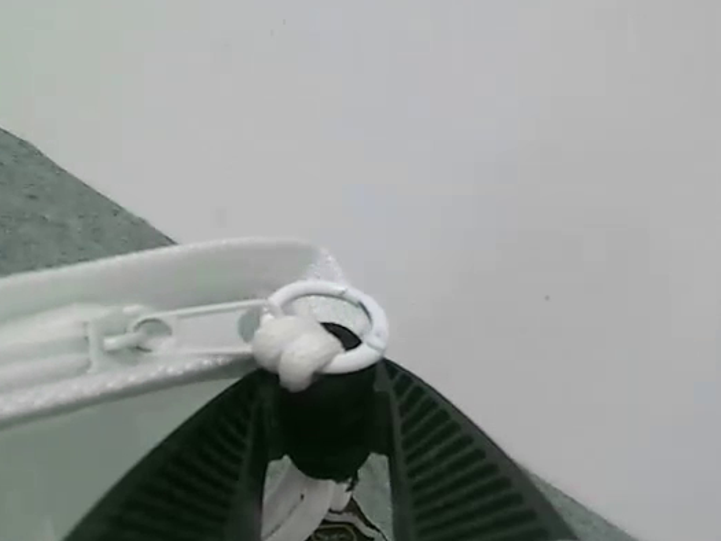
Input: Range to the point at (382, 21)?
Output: 14.2 in
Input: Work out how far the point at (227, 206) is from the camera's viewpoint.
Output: 17.3 in
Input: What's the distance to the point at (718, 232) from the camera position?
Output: 14.1 in
